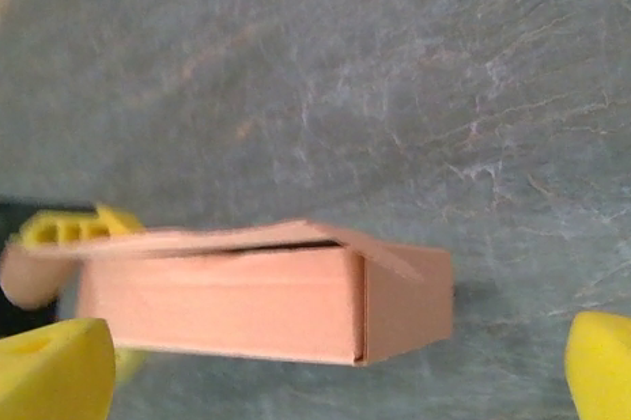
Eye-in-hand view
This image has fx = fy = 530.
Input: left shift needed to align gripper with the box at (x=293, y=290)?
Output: yes
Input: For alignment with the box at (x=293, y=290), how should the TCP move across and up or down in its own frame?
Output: 1.6 cm left; 5.8 cm down
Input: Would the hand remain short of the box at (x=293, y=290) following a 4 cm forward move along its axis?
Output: yes
